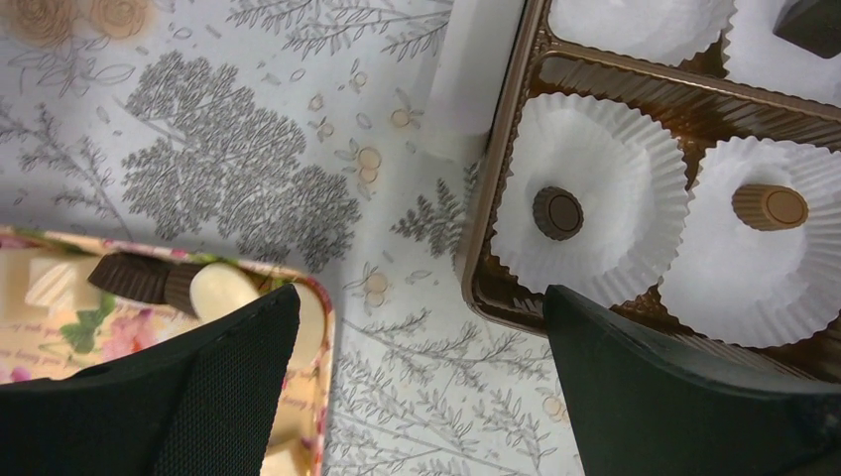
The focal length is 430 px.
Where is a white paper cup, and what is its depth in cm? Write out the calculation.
Pixel: (752, 280)
Opposite edges: (744, 345), (769, 140)
Span in the image = sqrt((769 - 744)**2 + (345 - 140)**2) = 207 px
Physical span ~ 9.0 cm
Depth = focal length * physical span / span in the image = 430 * 9.0 / 207 = 18.7 cm
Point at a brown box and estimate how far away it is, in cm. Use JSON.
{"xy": [710, 109], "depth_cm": 17.3}
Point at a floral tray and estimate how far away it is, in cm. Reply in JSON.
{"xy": [54, 346], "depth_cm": 21.6}
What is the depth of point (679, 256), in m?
0.18
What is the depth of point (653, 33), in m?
0.18
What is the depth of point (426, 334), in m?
0.21
